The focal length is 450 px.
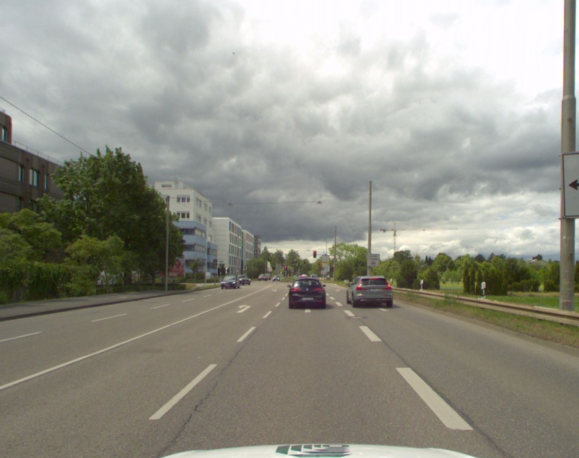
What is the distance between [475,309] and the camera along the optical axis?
13.9 metres

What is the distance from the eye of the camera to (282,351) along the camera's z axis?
345 inches

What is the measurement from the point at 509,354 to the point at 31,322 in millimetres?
15008

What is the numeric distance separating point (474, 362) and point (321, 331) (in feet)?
16.9

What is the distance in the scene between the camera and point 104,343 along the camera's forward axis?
10265 millimetres

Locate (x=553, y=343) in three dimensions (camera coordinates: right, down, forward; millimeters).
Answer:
(5261, 2243, 8505)

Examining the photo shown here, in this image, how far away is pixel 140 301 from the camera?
28.8 meters

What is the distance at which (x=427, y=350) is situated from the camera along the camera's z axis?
8543mm

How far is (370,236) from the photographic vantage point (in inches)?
1748

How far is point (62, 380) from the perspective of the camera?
661 centimetres

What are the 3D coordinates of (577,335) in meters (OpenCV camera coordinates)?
(5.63, 2.05, 8.35)

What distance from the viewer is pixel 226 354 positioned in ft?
28.2

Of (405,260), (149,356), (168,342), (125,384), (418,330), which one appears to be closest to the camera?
(125,384)

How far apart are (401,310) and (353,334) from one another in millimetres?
7422

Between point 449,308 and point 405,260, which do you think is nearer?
point 449,308

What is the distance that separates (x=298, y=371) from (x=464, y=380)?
2491mm

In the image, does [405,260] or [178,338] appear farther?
[405,260]

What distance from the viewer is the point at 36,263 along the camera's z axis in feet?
94.3

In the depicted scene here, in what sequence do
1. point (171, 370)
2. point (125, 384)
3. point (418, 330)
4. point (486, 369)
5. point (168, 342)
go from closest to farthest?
point (125, 384)
point (486, 369)
point (171, 370)
point (168, 342)
point (418, 330)

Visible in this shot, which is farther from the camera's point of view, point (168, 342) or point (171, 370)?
point (168, 342)

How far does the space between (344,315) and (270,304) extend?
7440mm

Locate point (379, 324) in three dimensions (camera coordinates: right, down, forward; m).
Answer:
(2.76, 2.87, 13.30)

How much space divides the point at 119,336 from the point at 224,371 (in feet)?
18.4
